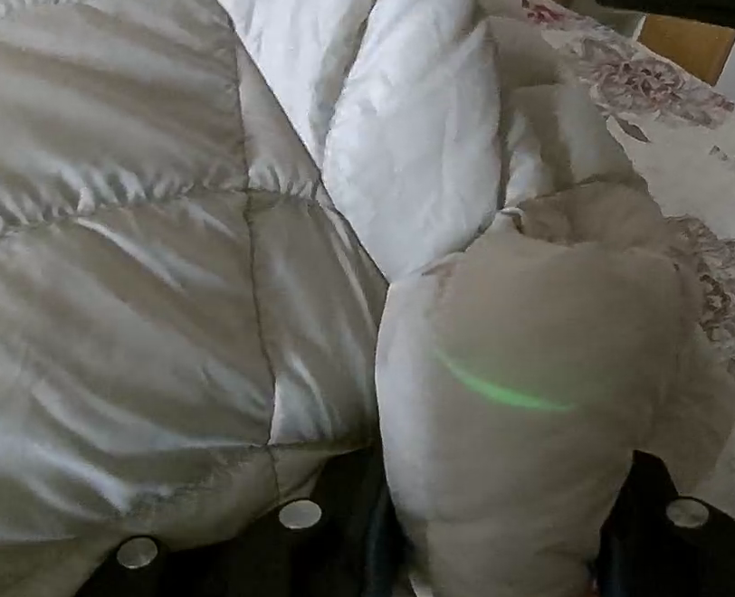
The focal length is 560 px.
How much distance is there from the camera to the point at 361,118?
0.105 m

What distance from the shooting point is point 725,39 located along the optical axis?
127.6 centimetres

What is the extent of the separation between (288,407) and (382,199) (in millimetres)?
43

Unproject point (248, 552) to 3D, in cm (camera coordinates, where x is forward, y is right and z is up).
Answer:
(7.6, -1.9, -3.7)

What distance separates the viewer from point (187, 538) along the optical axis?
91mm

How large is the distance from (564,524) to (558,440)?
1.3 centimetres

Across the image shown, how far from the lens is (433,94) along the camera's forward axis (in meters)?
0.102

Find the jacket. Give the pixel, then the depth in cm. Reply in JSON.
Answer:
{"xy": [524, 405], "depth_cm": 7.4}

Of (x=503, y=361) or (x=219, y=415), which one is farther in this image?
(x=219, y=415)

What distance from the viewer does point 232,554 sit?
7.6 cm

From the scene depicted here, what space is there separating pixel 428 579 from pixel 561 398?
0.037 metres

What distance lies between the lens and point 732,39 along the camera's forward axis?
1255 millimetres

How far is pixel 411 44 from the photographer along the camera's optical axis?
103 millimetres

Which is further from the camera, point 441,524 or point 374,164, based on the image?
point 374,164

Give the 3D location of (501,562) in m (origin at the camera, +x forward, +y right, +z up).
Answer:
(0.073, 0.018, -0.039)

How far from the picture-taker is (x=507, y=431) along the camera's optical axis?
75 millimetres

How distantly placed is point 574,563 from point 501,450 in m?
0.022

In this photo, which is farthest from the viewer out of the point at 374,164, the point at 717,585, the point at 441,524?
the point at 374,164
